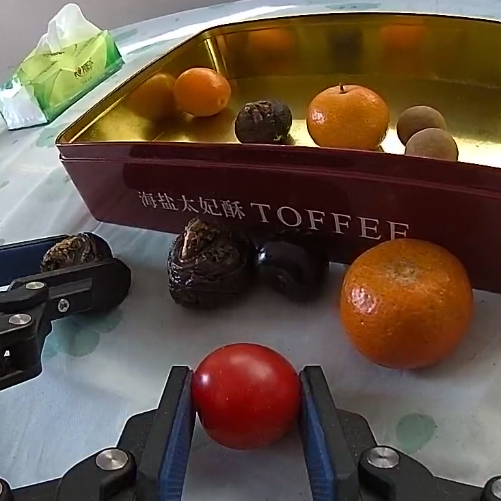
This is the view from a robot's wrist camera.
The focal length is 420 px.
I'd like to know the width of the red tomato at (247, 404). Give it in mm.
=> roughly 28mm
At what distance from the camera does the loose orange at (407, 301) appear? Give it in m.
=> roughly 0.108m
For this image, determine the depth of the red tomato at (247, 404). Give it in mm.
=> roughly 104mm
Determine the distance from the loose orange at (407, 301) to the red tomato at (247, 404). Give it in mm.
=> roughly 51mm
